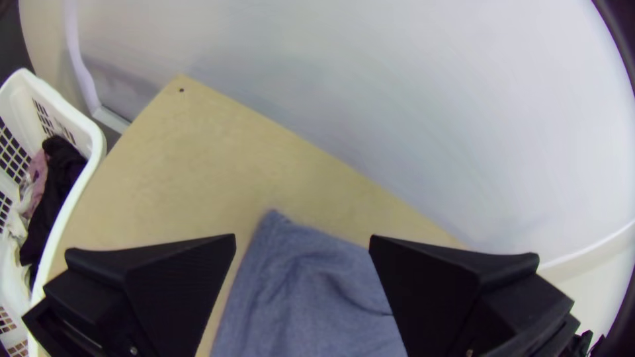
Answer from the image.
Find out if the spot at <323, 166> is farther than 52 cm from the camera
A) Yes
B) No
B
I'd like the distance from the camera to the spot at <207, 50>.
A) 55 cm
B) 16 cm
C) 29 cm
C
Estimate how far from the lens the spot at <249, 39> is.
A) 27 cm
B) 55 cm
A
